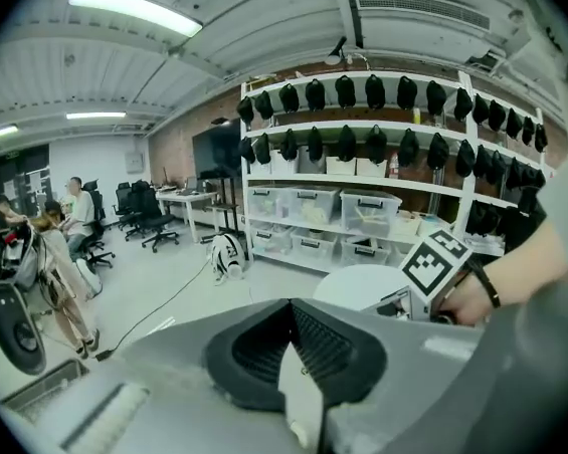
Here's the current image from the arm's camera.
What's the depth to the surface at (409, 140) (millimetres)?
725 mm.
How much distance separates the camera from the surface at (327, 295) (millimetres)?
462 mm.
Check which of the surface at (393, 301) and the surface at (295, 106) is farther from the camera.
The surface at (295, 106).
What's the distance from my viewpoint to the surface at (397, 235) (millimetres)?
1012 mm.
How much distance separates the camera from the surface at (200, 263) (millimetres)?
1714 mm.
